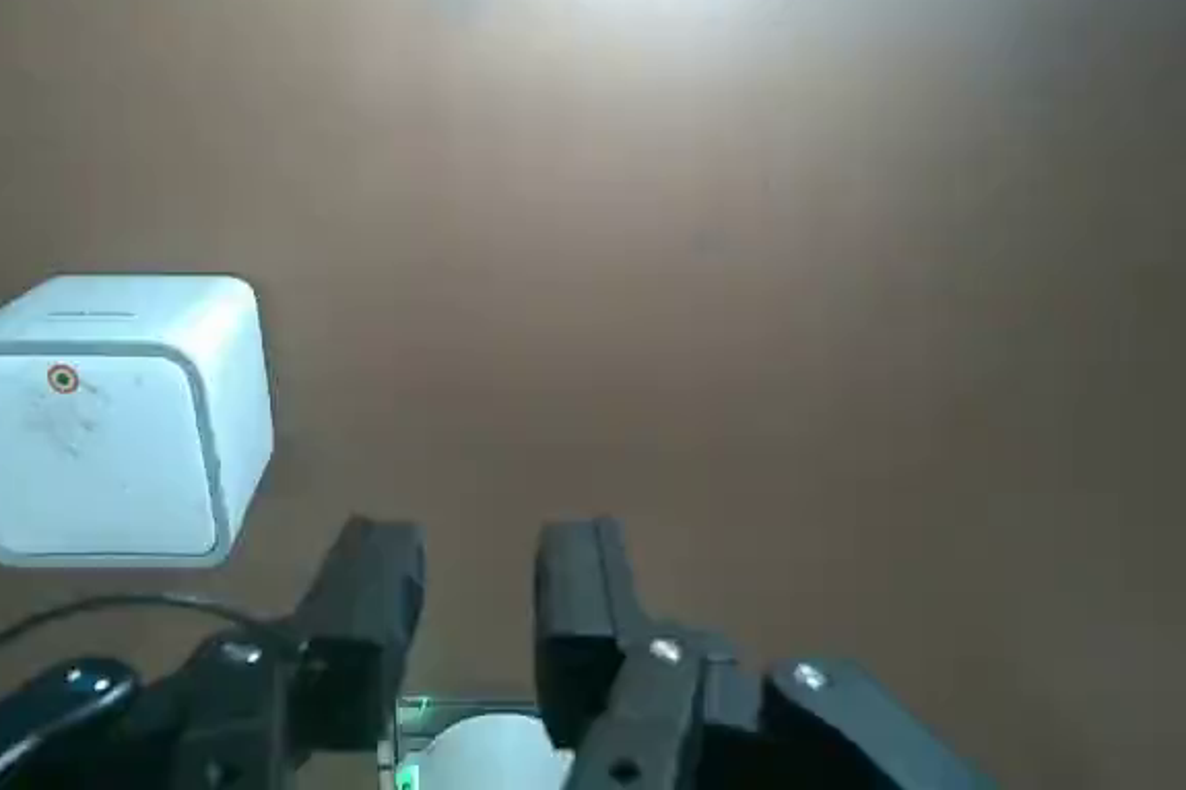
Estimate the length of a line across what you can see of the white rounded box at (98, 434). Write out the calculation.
Real size ≈ 17.9 cm
Edges: (96, 275), (100, 563)
Apparent size = √((100 - 96)² + (563 - 275)²) = 288 px
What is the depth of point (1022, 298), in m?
0.545
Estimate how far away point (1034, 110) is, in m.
0.495
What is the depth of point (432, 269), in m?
0.529
